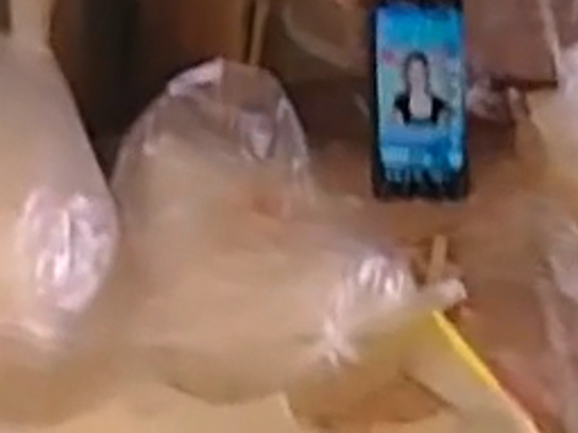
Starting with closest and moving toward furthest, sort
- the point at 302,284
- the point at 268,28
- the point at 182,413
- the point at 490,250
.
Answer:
the point at 182,413, the point at 302,284, the point at 490,250, the point at 268,28

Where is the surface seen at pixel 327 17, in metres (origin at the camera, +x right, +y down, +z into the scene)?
(0.031, -0.157, 1.019)

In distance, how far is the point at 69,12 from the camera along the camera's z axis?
109.3cm

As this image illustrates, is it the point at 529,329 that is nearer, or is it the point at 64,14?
the point at 529,329

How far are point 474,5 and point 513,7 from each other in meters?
0.03

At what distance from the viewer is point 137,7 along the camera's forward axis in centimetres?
140.6

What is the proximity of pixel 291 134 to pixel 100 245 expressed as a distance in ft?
0.71

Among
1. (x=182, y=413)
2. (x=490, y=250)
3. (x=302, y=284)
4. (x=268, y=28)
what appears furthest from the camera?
(x=268, y=28)

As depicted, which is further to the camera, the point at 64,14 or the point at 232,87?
the point at 64,14

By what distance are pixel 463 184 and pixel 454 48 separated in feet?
0.35

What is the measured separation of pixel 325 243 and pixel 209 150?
0.15 m

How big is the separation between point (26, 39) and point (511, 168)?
15.19 inches

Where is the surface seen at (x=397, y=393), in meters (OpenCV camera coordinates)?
(0.067, 0.109, 0.785)

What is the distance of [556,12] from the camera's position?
3.379 feet

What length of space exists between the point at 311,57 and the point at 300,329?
13.40 inches

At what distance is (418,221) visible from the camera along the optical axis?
3.122 feet

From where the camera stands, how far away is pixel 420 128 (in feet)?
3.24

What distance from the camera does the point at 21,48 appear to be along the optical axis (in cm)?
93.4

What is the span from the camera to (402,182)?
98.7cm

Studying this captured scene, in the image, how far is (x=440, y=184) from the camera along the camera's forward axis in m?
1.00

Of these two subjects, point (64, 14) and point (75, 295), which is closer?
point (75, 295)

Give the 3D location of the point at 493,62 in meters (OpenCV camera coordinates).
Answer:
(0.166, -0.126, 1.038)

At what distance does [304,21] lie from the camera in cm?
103.3
